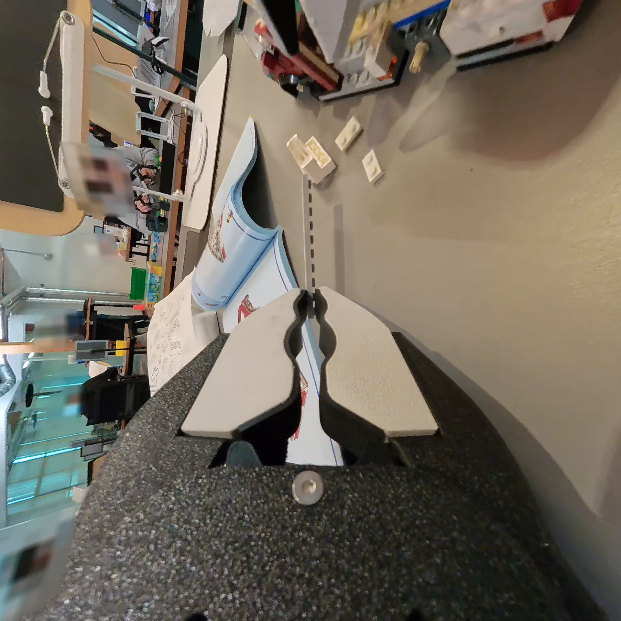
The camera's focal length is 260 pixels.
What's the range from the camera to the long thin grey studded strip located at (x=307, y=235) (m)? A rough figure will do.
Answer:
I'd estimate 0.15 m.
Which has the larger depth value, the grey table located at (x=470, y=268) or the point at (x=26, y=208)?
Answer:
Looks like the point at (x=26, y=208).
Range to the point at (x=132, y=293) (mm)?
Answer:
Roughly 1762 mm from the viewpoint.
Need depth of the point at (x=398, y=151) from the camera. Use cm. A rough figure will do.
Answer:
The camera is 13 cm from the point at (x=398, y=151).
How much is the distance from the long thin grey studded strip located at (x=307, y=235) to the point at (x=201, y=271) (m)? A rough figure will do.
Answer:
Somewhere around 0.14 m.
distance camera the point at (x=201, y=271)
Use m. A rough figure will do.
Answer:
Estimated at 0.25 m.
